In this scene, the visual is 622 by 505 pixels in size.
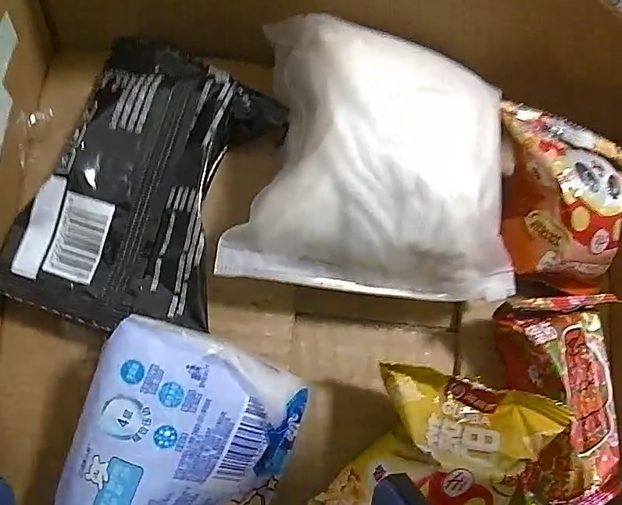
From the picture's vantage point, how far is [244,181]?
0.20 metres

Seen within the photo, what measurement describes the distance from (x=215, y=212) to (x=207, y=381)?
0.08 m

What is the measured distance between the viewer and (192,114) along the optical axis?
0.564ft

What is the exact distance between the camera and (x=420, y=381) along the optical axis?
17.1 centimetres

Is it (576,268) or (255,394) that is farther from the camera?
(576,268)

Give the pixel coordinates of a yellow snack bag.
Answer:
[446,445]

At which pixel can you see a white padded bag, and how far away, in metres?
[376, 163], 0.158 metres

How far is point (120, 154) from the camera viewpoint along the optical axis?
0.531ft

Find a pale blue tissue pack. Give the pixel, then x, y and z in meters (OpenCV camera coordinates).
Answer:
(165,468), at (-0.039, 0.060, 0.119)

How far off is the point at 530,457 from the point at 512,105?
0.15 m

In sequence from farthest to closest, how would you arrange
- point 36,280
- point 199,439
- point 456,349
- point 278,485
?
point 456,349, point 278,485, point 36,280, point 199,439

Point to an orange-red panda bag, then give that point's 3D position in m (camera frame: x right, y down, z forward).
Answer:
(563, 195), at (0.111, -0.029, 0.187)

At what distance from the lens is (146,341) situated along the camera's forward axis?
123 mm

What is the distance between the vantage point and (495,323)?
20.2cm

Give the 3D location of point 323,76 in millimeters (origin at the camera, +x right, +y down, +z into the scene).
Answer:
(7, -62, 162)

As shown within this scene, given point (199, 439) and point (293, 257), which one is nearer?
point (199, 439)

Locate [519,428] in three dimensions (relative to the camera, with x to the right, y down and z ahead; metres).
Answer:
(0.082, 0.060, 0.160)

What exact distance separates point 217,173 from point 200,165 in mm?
28

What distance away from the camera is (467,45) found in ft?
0.66

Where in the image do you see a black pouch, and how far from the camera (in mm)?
(134, 202), 162 mm

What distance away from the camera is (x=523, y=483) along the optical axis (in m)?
0.18

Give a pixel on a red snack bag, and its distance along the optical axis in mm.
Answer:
(580,410), 184 mm

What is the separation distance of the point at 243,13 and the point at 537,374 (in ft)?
0.65
